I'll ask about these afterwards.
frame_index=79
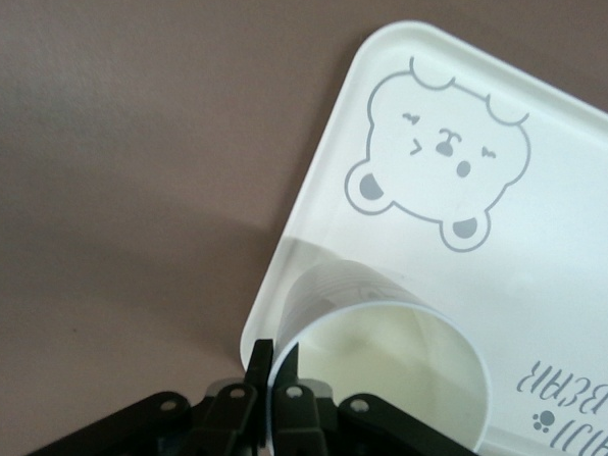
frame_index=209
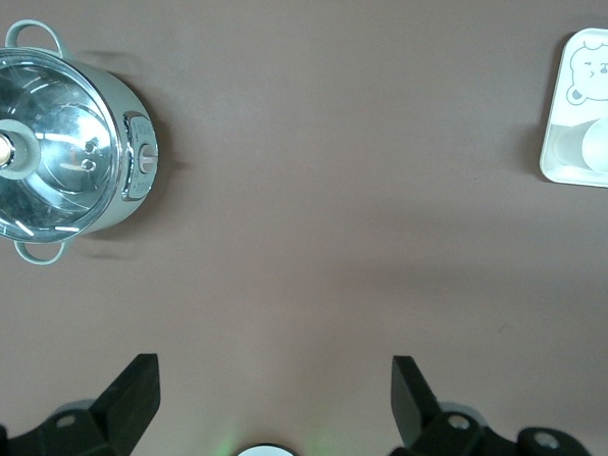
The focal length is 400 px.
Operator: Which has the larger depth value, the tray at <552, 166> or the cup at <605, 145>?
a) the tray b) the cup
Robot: a
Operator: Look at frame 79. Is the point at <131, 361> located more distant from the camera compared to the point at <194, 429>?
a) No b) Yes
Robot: b
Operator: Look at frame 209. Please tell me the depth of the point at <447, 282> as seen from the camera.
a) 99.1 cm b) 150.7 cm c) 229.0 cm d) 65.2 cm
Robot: d
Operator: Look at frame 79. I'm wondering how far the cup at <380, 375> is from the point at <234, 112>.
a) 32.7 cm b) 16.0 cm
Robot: b
